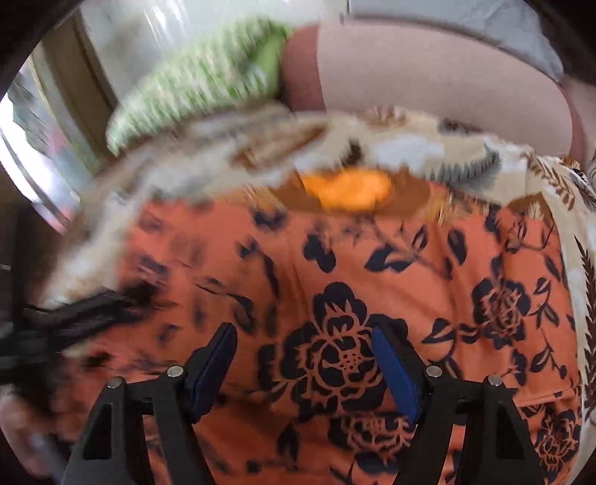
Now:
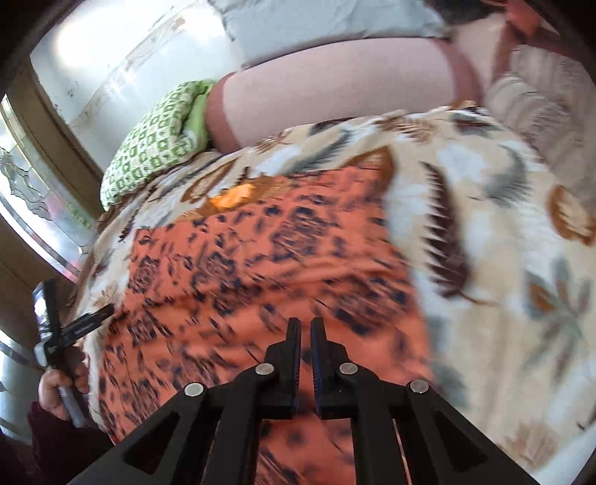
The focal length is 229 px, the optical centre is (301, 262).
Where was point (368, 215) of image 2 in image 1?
[567, 312]
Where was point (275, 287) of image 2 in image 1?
hidden
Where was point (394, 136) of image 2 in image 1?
[545, 185]
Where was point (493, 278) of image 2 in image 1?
out of view
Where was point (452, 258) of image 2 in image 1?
out of view
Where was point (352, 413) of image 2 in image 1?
on the gripper
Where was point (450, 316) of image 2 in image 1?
out of view
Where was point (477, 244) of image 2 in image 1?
out of view
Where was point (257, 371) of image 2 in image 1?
on the gripper
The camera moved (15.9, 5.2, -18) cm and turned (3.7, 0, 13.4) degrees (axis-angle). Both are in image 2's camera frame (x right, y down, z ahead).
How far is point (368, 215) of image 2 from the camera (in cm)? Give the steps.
In image 1: (567, 312)
Lens distortion: too large to triangulate
Estimated depth ~ 26.6 cm
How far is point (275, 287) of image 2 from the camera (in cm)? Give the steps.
In image 1: hidden, so can't triangulate
Estimated depth ~ 26.4 cm
